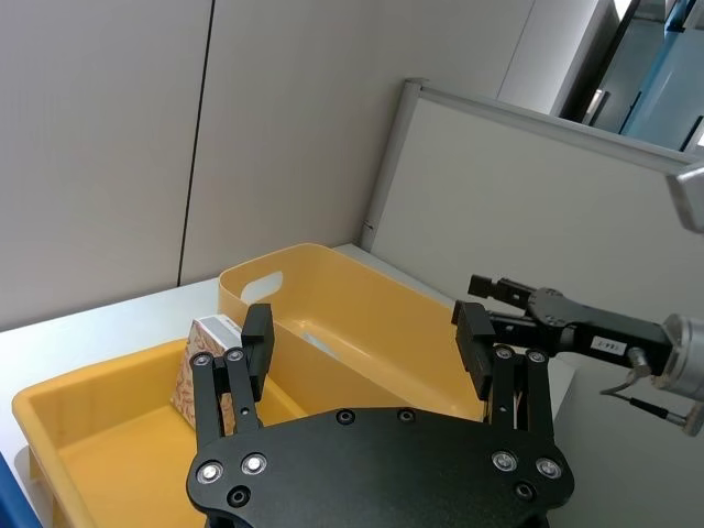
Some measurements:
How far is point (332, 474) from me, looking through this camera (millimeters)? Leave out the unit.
100
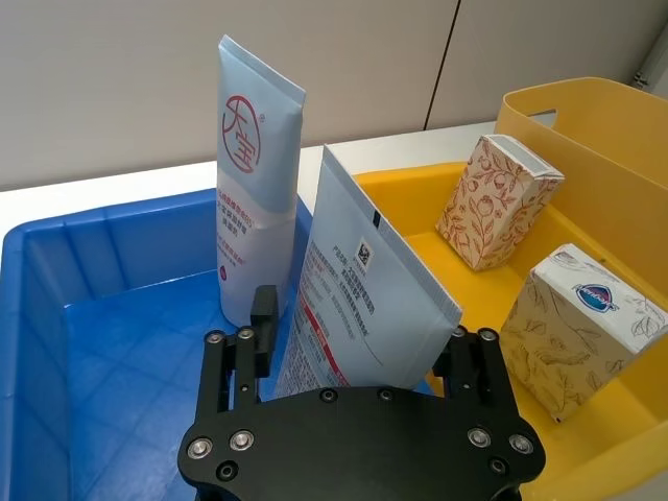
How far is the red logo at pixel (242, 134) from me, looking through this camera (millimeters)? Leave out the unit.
207
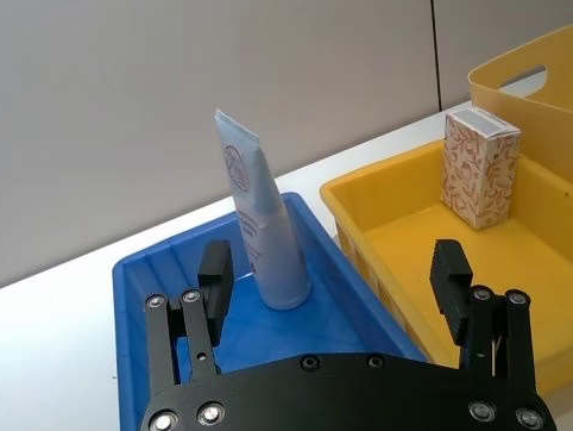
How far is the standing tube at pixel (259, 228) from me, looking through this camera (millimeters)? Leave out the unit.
368
